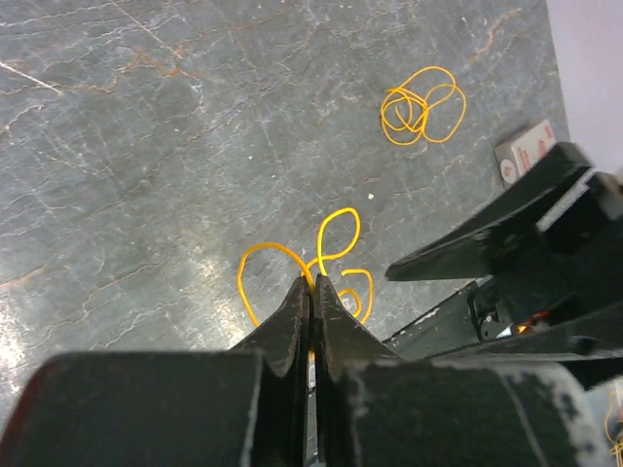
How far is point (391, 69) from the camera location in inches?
16.40

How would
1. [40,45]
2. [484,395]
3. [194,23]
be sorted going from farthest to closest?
1. [194,23]
2. [40,45]
3. [484,395]

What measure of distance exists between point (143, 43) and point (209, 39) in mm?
52

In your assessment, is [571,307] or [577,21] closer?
[571,307]

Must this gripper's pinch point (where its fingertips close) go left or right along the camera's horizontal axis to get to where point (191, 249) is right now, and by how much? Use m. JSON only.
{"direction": "left", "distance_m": 0.096}

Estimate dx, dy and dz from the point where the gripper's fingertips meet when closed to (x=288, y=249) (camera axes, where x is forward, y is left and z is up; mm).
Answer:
(193, 24, 6)

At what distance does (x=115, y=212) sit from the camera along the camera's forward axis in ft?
0.882

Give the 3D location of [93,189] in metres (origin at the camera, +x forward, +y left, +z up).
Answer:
(0.262, 0.155, 0.031)

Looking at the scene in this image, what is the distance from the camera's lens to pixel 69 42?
25.5cm

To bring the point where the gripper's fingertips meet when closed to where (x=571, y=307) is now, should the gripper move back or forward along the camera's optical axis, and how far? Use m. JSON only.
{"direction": "forward", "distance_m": 0.054}

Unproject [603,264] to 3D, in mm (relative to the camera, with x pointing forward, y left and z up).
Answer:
(184, -139, -15)

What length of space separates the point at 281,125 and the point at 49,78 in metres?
0.172

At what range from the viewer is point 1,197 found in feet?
0.770

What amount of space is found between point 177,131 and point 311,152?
121 millimetres

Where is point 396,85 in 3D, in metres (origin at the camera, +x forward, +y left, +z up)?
(0.420, -0.087, 0.165)

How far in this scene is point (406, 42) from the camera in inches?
16.92

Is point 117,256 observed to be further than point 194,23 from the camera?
No

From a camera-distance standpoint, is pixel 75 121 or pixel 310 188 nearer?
pixel 75 121

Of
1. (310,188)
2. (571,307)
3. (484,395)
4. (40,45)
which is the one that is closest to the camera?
(484,395)

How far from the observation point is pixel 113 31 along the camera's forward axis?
0.269 m

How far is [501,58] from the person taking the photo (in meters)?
0.532

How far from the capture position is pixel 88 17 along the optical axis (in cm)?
26.1

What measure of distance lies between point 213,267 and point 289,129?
14.0cm

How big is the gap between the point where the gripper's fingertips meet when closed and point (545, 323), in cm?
15.2

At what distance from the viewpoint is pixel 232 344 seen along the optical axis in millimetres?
82

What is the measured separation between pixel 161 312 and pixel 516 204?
250 millimetres

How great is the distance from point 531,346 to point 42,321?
0.286 m
